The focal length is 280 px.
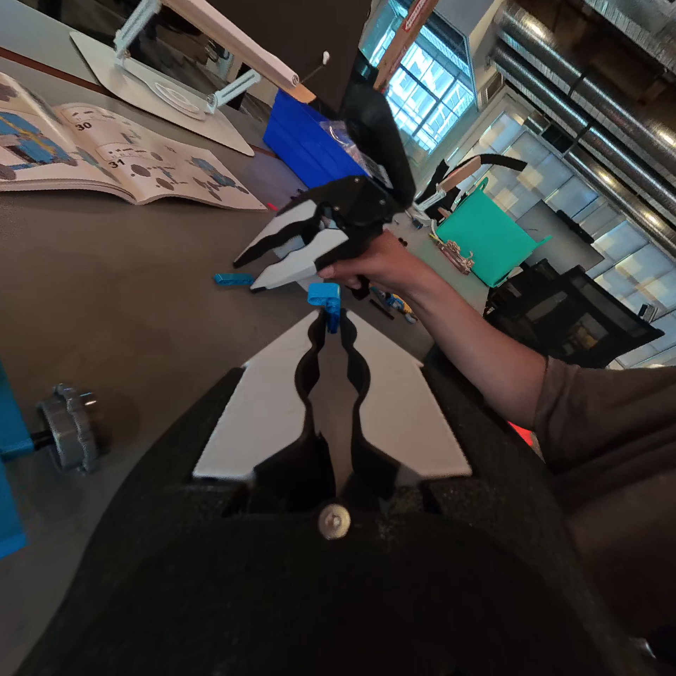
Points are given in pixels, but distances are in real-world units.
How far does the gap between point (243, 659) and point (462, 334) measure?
379 millimetres

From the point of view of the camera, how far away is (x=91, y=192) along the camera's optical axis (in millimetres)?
230

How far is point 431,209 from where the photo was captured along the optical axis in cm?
277.1

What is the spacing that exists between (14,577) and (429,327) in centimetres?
38.4

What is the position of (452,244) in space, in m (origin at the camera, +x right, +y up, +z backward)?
(0.534, 0.437, -1.320)

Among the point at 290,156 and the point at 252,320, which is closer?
the point at 252,320

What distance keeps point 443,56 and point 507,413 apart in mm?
6910

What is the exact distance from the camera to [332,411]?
0.24m

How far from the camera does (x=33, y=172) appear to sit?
19.1 centimetres

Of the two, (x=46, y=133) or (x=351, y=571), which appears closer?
(x=351, y=571)

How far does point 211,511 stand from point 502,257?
1.55 metres

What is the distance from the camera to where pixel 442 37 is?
4460 mm

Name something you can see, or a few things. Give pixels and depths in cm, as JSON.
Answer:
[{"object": "brown table", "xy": [128, 292], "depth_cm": 19.5}, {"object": "blue beam", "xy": [233, 279], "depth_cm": 25.9}, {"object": "instruction booklet", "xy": [120, 161], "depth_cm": 26.3}]

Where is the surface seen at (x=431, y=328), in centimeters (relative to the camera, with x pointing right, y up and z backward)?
(12.6, 1.3, -38.1)

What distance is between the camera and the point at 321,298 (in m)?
0.13

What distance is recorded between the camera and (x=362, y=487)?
7.74 inches

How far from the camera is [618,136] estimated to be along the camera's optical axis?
386.1cm

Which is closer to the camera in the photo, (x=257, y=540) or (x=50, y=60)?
(x=257, y=540)
